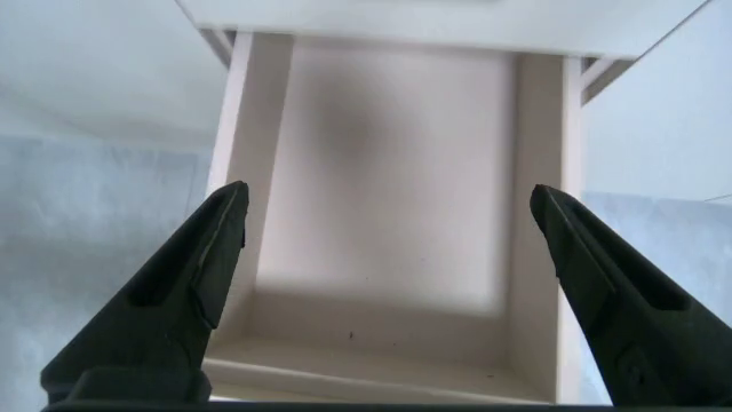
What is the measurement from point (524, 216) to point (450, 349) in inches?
6.76

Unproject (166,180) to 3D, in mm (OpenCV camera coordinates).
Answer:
(-465, -60, 878)

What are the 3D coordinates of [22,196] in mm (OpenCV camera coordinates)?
(-827, -23, 900)

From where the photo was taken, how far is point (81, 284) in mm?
857

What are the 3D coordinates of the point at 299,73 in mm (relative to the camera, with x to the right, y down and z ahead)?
(-86, -174, 493)

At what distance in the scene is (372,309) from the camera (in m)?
0.435

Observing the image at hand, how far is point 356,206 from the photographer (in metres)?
0.455

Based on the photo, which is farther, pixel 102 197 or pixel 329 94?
pixel 102 197

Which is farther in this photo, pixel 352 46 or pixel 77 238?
pixel 77 238

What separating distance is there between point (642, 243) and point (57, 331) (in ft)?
4.255

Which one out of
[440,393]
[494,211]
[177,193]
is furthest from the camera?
[177,193]

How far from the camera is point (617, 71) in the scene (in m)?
0.320

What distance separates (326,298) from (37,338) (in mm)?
838

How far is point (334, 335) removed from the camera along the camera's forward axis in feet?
1.428

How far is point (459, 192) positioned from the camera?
0.450 m

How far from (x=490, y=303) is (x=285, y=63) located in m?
0.384

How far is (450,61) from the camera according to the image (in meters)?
0.478

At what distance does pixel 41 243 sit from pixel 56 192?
12.2 centimetres

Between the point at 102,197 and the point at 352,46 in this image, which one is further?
the point at 102,197

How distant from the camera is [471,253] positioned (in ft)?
1.438

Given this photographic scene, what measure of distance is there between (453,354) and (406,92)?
32.2 centimetres

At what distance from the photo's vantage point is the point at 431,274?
43.7 centimetres

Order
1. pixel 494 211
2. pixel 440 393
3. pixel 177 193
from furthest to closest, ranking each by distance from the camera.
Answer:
pixel 177 193
pixel 494 211
pixel 440 393
